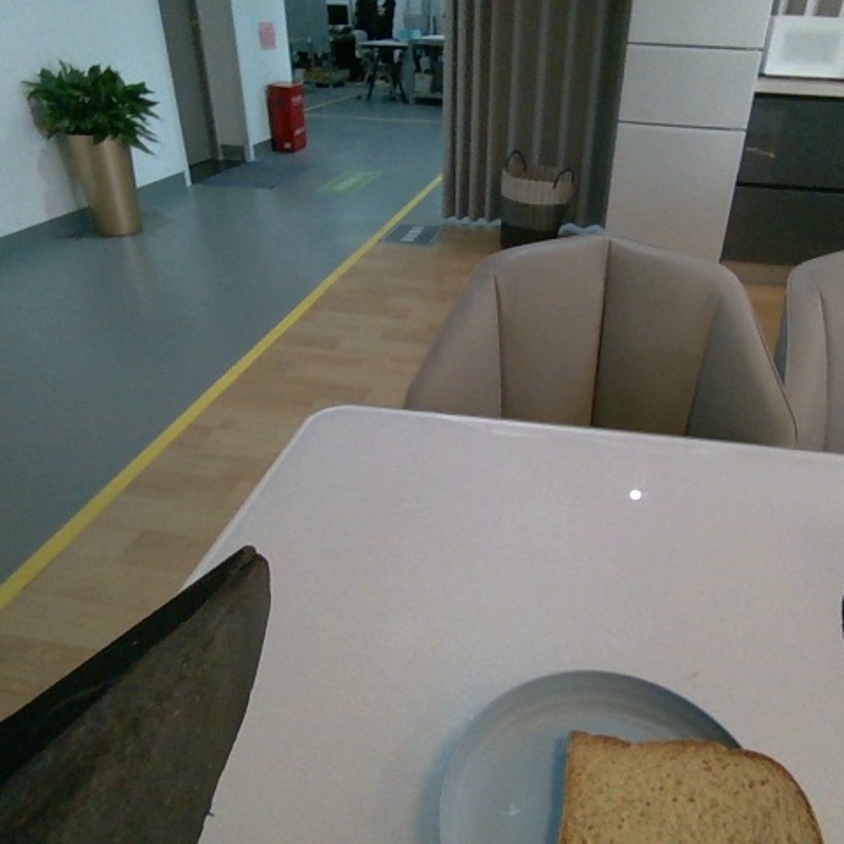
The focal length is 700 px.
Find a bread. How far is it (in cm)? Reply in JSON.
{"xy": [688, 797], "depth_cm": 39.8}
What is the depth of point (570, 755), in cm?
43.2
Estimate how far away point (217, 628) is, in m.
0.082
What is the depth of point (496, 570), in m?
0.624
